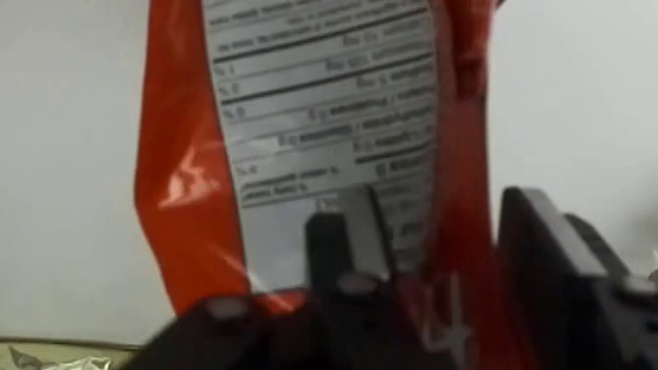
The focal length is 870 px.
Prompt: Check whether pixel x=36, y=286 lies at a greater depth than pixel x=401, y=257.
Response: yes

Prompt: Is pixel x=188, y=77 less than 5 inches out from the lens?
Response: no

Prompt: need distance pixel x=361, y=44 to pixel x=534, y=247
A rough figure will do.
Response: 2 inches

